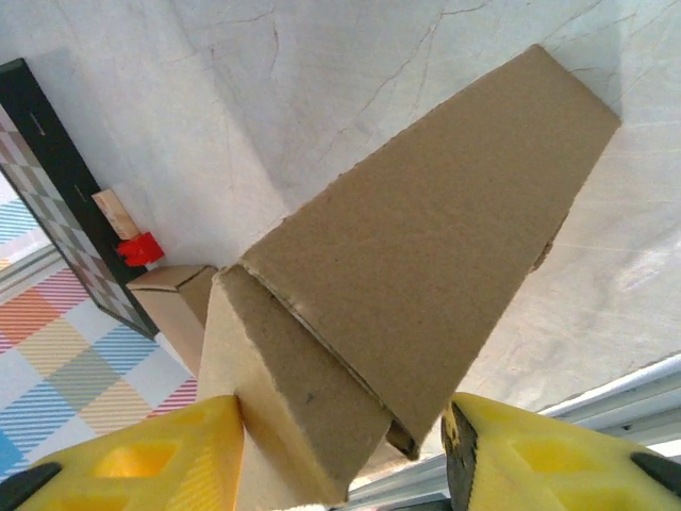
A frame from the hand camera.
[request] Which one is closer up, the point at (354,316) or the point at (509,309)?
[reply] The point at (354,316).
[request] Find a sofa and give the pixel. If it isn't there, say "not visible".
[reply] not visible
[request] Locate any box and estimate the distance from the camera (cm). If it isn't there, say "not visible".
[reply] (426,245), 8.6 cm
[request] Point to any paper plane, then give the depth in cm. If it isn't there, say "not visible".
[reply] not visible
